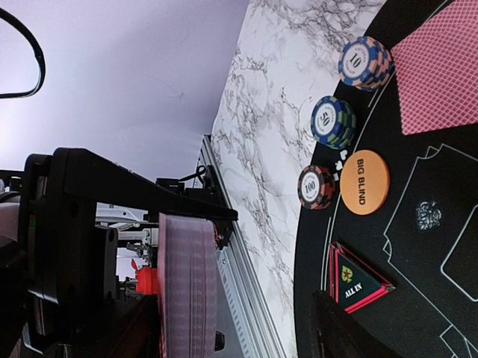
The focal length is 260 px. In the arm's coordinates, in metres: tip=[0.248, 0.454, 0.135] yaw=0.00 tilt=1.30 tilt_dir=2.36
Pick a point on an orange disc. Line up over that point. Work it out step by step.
Orange disc: pixel (366, 175)
Where the gripper would land: (404, 273)
Offset right in the image ~ -0.021 m
Offset up in the image ~ 0.073 m
Image right, in the arm's axes = (cos(yaw), sin(yaw)) = (cos(0.00), sin(0.00)) = (1.000, 0.000)
Image up, in the arm's axes = (-sin(yaw), cos(yaw)) = (0.000, 1.000)
Move = offset right * image right + offset up * image up = -0.021 * (1.000, 0.000) + 0.073 * (0.000, 1.000) = (-0.021, 0.073) m
Goal = tip + move = (0.248, 0.454) + (-0.021, 0.073) = (0.227, 0.527) m
Distance to move = sqrt((-0.021)**2 + 0.073**2) = 0.076 m
Already lined up (within 0.02 m)? 0.076 >= 0.02, so no
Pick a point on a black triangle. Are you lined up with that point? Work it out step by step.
Black triangle: pixel (357, 285)
Where the gripper would land: (404, 273)
Offset right in the image ~ -0.040 m
Offset up in the image ~ -0.008 m
Image right, in the arm's axes = (cos(yaw), sin(yaw)) = (cos(0.00), sin(0.00)) = (1.000, 0.000)
Image up, in the arm's axes = (-sin(yaw), cos(yaw)) = (0.000, 1.000)
Move = offset right * image right + offset up * image up = -0.040 * (1.000, 0.000) + (-0.008) * (0.000, 1.000) = (-0.040, -0.008) m
Goal = tip + move = (0.248, 0.454) + (-0.040, -0.008) = (0.208, 0.446) m
Distance to move = sqrt((-0.040)**2 + (-0.008)**2) = 0.041 m
Lined up (within 0.02 m)? 0.041 >= 0.02, so no
